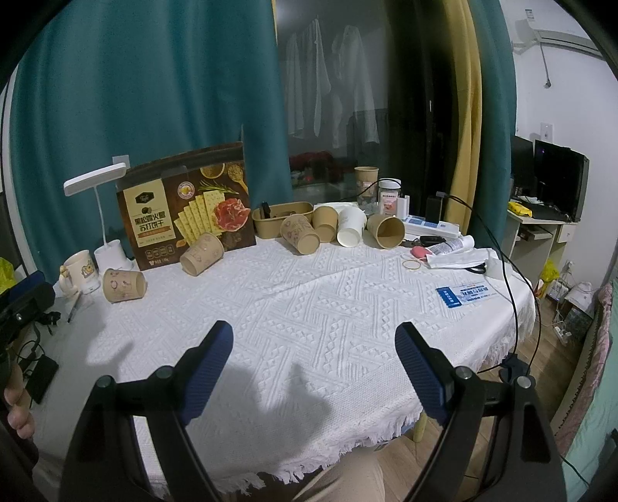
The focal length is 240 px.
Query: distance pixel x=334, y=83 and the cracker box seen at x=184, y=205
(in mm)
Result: 1120 mm.
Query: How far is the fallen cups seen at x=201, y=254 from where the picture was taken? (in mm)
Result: 468 mm.
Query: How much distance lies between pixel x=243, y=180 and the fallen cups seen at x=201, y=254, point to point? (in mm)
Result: 196 mm.
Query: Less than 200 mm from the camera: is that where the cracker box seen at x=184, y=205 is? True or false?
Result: False.
